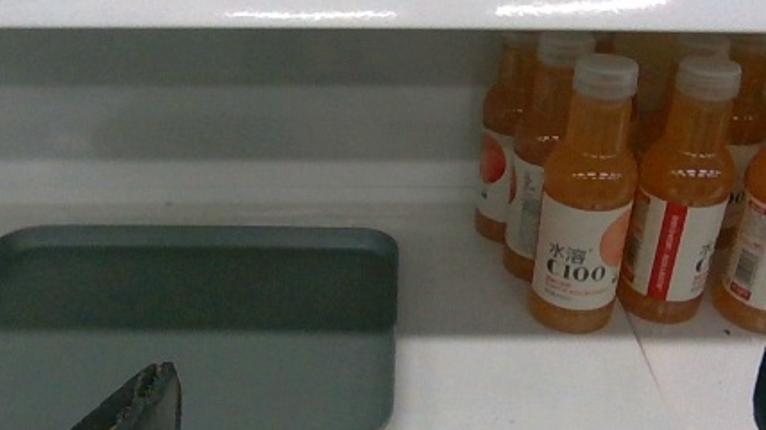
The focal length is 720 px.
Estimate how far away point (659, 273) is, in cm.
51.9
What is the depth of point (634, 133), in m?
0.501
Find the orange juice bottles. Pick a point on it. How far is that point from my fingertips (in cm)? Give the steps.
Where the fingertips would meet: at (464, 382), depth ≈ 10.1 cm
Orange juice bottles: at (584, 208), depth ≈ 47.5 cm
Ahead = object depth - fingertip depth = 47.5 - 10.1 = 37.4 cm
Right of the fingertips ≈ 11.3 cm
Down from the fingertips ≈ -3.1 cm
Distance = √(ahead² + right² + down²) = √(37.4² + 11.3² + (-3.1)²) = 39.2 cm
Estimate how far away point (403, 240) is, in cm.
63.2
